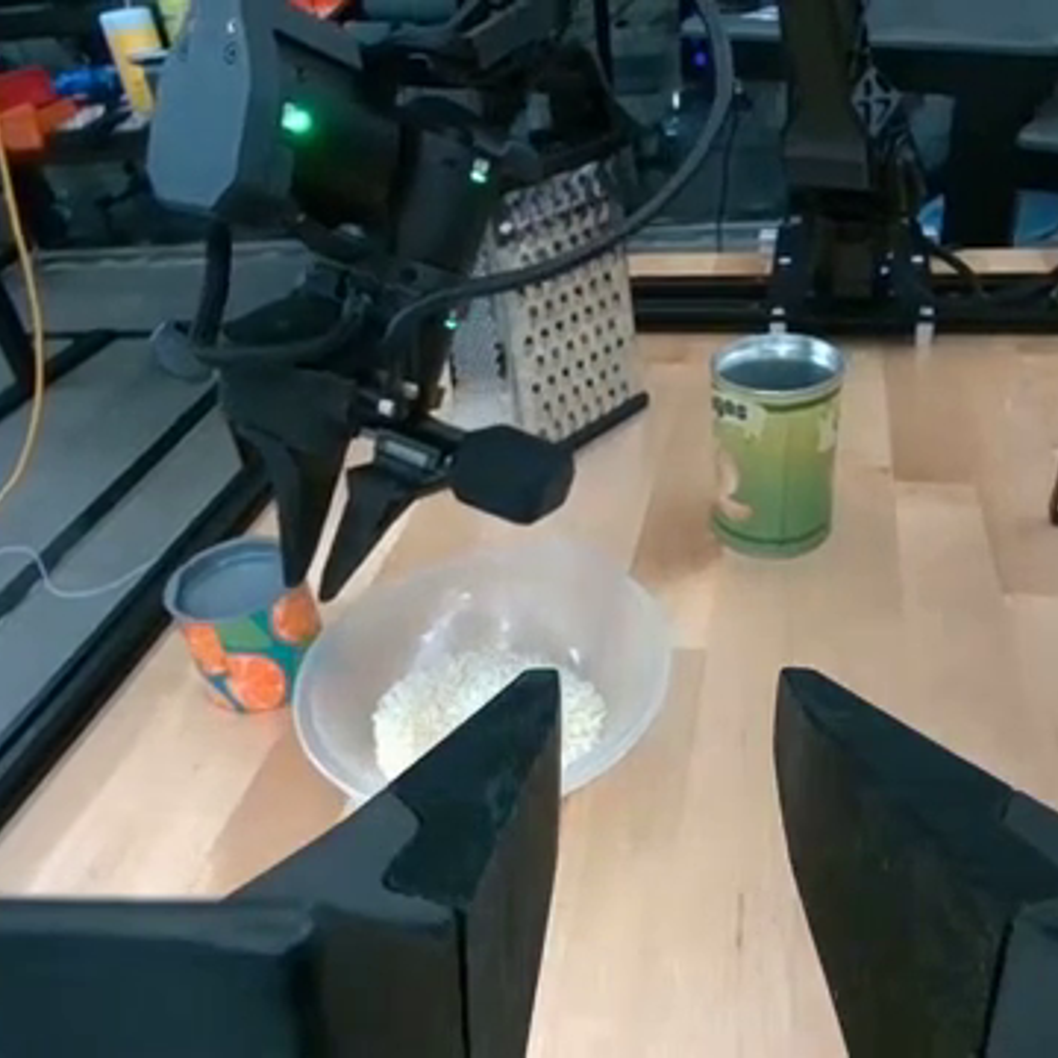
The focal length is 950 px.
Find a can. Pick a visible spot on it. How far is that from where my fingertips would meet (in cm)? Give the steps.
Where the fingertips would meet: at (664, 705), depth ≈ 11.0 cm
Can: at (777, 445), depth ≈ 47.2 cm
Ahead = object depth − fingertip depth = 47.2 − 11.0 = 36.2 cm
Right of the fingertips ≈ 8.9 cm
Down from the fingertips ≈ -6.6 cm
Straight-line distance = √(ahead² + right² + down²) = √(36.2² + 8.9² + (-6.6)²) = 37.9 cm
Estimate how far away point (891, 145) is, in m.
0.653
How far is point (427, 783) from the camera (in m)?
0.076
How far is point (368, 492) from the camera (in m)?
0.413
